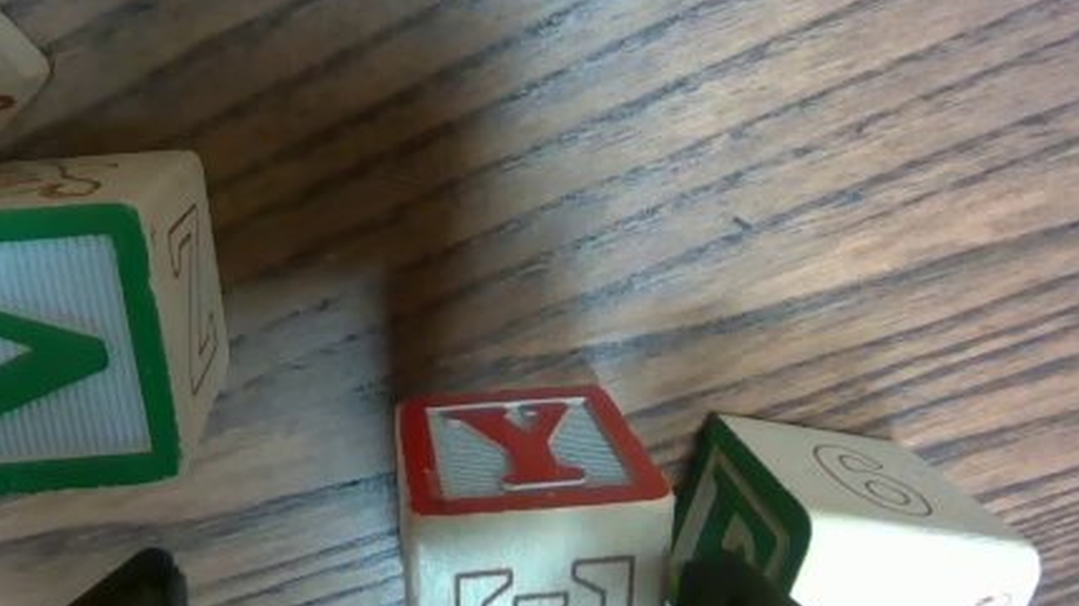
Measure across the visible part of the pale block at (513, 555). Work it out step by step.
True span: about 2.9 cm
Opposite edges: (405, 563), (664, 546)
Span in pixels = sqrt((664 - 405)^2 + (563 - 546)^2) = 260 px
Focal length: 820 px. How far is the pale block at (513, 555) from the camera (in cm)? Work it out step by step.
Distance = focal length * true span / span in pixels = 820 * 2.9 / 260 = 9.1 cm
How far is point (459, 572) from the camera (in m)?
0.092
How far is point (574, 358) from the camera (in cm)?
11.7
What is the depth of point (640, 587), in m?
0.094
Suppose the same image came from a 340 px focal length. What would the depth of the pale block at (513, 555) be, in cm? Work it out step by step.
Distance = focal length * true span / span in pixels = 340 * 2.9 / 260 = 3.8 cm
